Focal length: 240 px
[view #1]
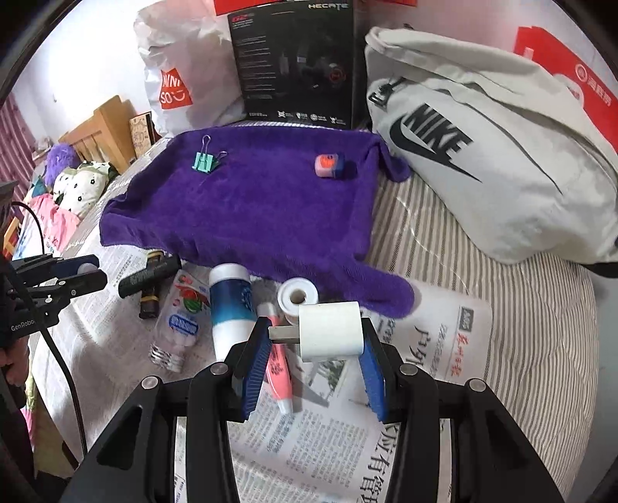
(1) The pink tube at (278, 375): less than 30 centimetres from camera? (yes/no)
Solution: yes
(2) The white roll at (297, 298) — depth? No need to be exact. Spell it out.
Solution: seventeen centimetres
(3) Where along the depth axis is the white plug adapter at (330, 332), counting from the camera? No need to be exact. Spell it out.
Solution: ten centimetres
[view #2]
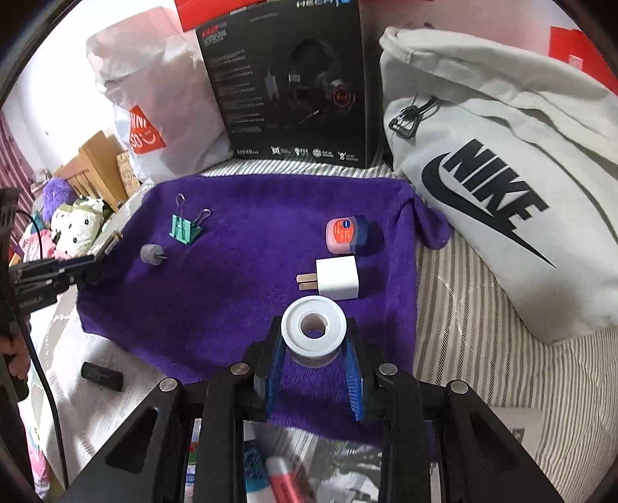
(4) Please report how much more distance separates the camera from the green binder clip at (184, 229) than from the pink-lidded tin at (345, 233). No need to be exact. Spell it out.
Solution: four centimetres
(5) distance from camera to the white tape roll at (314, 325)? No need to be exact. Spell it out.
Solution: eleven centimetres
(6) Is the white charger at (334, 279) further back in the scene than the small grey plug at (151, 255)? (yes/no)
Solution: no
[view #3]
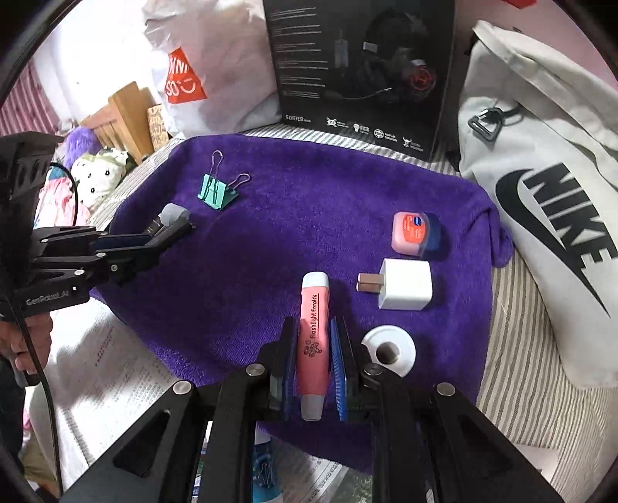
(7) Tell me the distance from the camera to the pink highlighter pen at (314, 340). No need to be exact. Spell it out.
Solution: eleven centimetres
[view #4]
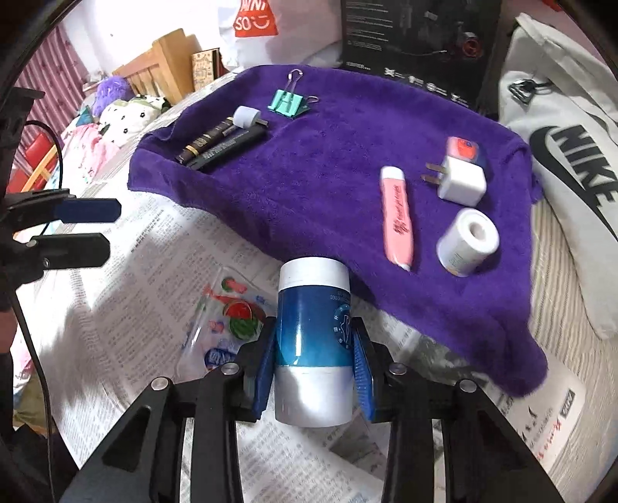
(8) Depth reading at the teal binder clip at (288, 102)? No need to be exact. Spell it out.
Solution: twenty centimetres
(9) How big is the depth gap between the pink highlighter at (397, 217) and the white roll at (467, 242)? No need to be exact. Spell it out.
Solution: three centimetres
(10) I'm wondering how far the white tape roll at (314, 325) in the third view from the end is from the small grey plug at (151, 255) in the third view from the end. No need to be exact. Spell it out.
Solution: twenty-one centimetres
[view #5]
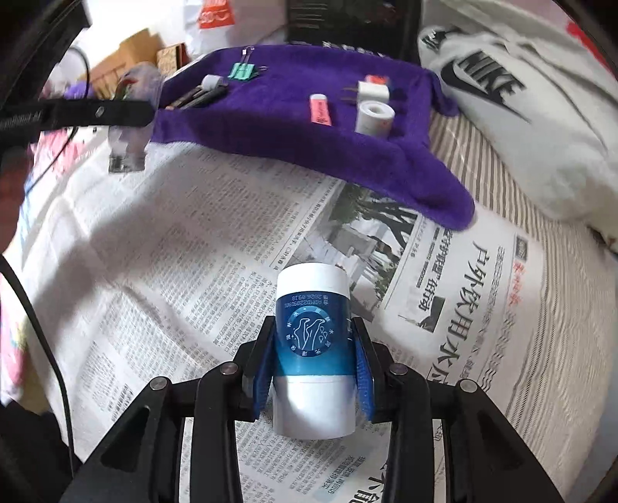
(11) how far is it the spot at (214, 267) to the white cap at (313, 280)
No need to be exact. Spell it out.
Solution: seven centimetres
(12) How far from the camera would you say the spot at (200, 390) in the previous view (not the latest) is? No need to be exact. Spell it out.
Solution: six centimetres
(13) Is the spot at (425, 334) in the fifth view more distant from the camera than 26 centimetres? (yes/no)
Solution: no
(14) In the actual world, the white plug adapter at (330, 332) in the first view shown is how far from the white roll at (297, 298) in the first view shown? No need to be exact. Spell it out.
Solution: eight centimetres
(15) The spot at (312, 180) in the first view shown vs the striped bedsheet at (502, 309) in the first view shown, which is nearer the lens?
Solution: the striped bedsheet at (502, 309) in the first view shown
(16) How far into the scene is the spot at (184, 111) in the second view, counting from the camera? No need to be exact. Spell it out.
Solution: twenty-four centimetres
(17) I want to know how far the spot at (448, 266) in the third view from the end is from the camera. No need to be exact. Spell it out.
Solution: sixteen centimetres
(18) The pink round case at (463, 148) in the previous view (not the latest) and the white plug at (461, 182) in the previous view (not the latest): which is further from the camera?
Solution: the pink round case
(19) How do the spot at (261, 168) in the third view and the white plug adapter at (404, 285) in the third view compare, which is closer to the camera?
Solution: the white plug adapter at (404, 285) in the third view
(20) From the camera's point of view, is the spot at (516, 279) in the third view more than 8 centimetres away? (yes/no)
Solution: yes
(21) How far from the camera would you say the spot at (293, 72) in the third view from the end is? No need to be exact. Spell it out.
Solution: twenty-two centimetres
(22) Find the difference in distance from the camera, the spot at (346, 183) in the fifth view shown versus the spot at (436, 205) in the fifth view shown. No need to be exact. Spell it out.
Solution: two centimetres
